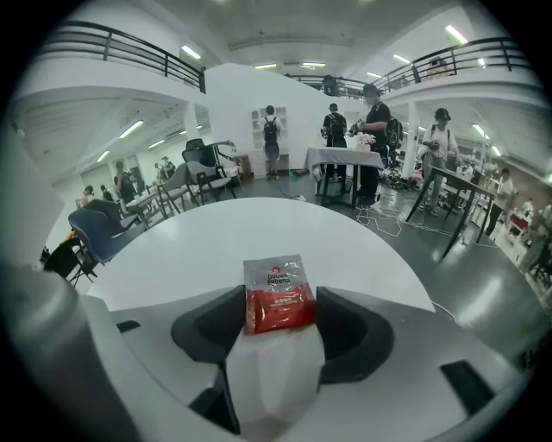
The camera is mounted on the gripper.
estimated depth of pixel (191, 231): 0.25m
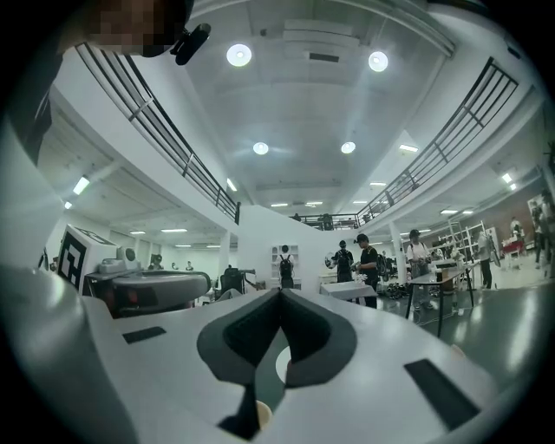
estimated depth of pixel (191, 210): 2.80m
